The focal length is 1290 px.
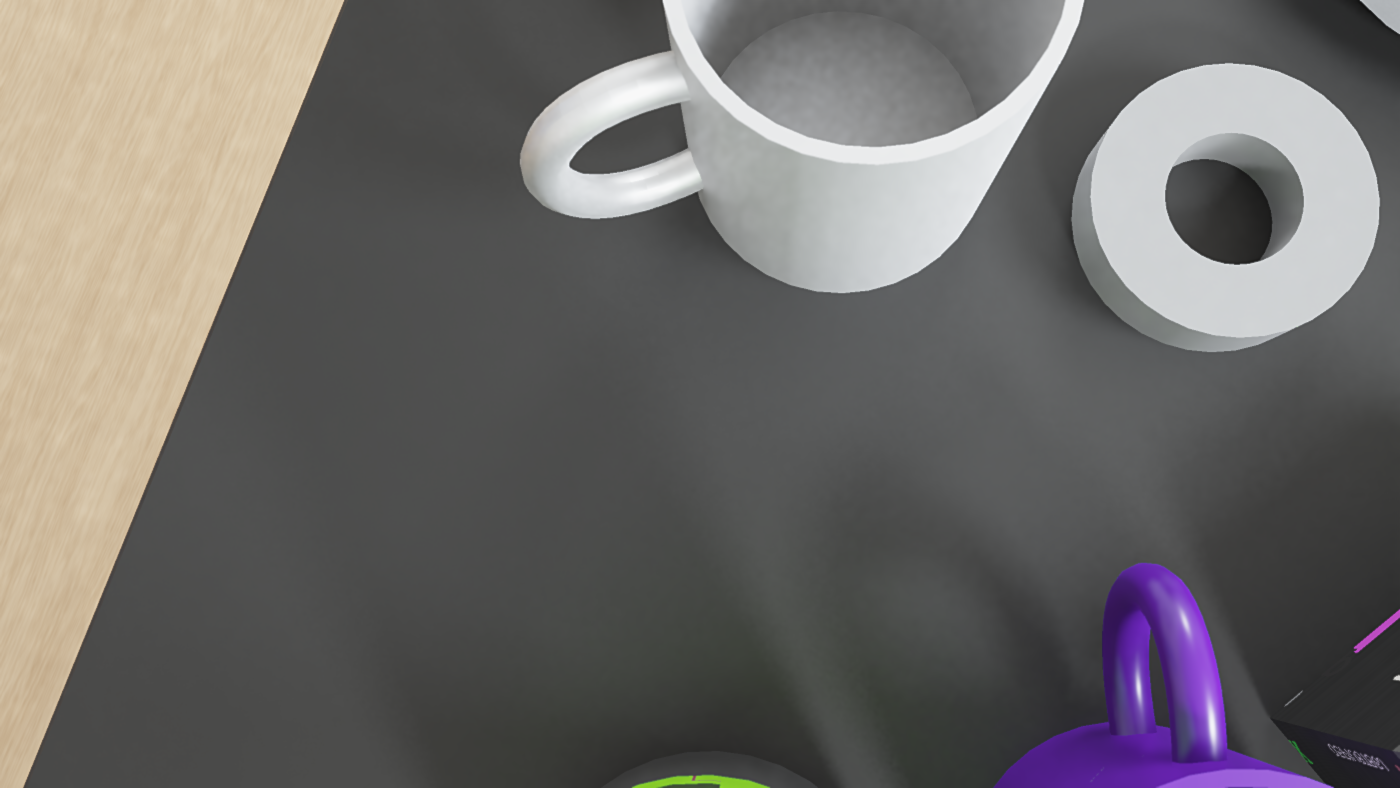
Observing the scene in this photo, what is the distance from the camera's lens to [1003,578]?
310 mm

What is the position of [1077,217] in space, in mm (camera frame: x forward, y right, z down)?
(316, 93, -43)

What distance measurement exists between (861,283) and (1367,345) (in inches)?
4.90

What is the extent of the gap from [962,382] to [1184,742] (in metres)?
0.107

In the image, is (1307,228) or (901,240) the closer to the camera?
(901,240)

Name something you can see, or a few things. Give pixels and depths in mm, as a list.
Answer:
- mug [826, 95]: 326 mm

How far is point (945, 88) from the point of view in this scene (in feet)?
1.065

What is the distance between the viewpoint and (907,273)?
1.042 ft

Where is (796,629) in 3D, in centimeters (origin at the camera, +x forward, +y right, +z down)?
(31.1, 2.3, 5.7)

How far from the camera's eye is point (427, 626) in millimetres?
315

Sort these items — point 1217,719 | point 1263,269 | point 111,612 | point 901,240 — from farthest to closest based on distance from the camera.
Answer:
point 111,612 → point 1263,269 → point 901,240 → point 1217,719

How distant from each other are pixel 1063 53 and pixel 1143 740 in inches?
5.64

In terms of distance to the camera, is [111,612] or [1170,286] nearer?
[1170,286]

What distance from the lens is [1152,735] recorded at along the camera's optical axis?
27.7cm

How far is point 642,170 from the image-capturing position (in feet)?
0.986

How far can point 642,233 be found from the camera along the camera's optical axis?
32.7 cm

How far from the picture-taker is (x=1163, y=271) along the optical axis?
11.81 inches

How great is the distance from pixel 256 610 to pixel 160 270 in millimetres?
901
